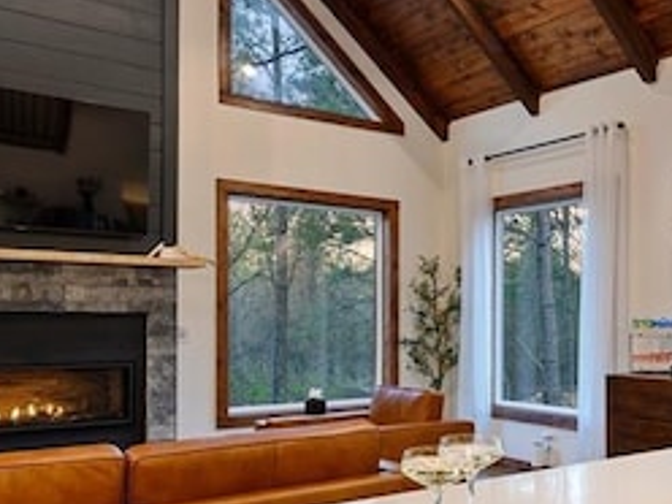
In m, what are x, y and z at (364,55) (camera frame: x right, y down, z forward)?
(0.29, -1.62, 6.91)

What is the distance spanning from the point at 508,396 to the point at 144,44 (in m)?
3.73

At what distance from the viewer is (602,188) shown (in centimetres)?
545

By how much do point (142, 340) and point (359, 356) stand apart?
1855 mm

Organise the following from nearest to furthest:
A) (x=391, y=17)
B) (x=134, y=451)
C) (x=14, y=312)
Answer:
1. (x=134, y=451)
2. (x=14, y=312)
3. (x=391, y=17)

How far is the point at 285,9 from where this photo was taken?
6732 millimetres

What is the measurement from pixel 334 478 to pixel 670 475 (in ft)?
4.38

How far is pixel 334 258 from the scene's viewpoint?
680 cm

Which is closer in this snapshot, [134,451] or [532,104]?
[134,451]

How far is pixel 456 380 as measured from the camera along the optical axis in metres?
6.89

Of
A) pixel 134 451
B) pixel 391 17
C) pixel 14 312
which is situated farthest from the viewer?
pixel 391 17

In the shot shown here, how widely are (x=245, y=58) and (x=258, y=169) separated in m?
0.87

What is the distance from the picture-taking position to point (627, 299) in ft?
17.4

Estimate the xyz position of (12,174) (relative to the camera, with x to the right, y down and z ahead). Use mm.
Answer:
(-1865, -441, 5417)

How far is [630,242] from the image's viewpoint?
5359 millimetres

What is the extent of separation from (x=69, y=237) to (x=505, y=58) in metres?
3.22

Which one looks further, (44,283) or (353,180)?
(353,180)

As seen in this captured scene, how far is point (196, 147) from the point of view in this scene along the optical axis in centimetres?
616

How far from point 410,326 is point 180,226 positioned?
210 centimetres

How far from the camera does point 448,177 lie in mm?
7201

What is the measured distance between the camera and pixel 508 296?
6.61m

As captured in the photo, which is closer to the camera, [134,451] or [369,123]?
[134,451]

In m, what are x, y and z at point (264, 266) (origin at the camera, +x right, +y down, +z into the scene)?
(-0.50, 0.13, 6.48)
